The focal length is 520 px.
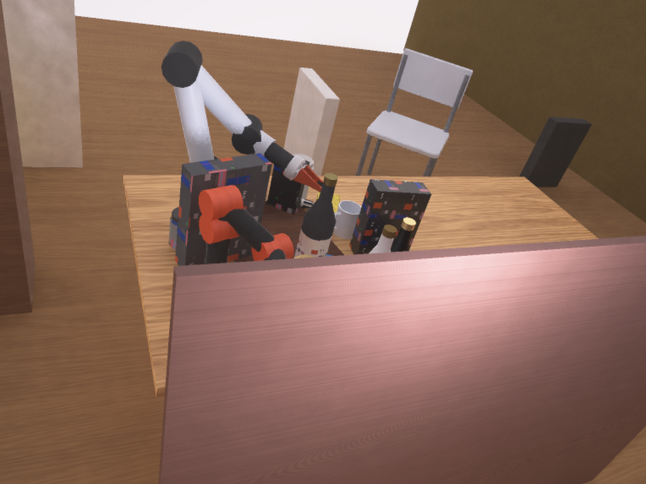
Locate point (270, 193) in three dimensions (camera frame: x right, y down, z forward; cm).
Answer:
(-15.4, -14.5, 154.1)

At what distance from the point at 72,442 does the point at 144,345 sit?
1.453 ft

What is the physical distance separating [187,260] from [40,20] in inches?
71.64

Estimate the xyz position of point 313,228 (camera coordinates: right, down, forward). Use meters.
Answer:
(-0.023, -0.031, 1.202)

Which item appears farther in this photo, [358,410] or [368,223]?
[368,223]

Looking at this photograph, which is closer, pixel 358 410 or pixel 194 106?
pixel 358 410

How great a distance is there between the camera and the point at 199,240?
1.212 metres

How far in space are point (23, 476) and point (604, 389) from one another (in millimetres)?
1660

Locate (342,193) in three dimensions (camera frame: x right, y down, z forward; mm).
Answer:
(65, -160, 1724)

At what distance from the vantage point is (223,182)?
115.3cm

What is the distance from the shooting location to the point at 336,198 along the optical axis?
5.305 feet

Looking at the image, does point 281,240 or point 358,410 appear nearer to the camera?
point 358,410

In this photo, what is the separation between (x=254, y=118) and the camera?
135.7 centimetres

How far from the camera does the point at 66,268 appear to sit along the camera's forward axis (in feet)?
7.307

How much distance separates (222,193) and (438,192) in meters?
1.028

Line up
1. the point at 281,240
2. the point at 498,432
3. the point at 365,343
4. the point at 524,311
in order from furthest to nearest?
1. the point at 498,432
2. the point at 281,240
3. the point at 524,311
4. the point at 365,343

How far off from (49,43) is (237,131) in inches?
66.12

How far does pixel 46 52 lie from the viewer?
8.023ft

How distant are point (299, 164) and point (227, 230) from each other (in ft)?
1.039

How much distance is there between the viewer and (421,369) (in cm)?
98.3

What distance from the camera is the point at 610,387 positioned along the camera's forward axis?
1.407 meters

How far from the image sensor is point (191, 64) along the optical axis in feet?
3.615

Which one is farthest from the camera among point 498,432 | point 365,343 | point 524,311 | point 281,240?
point 498,432
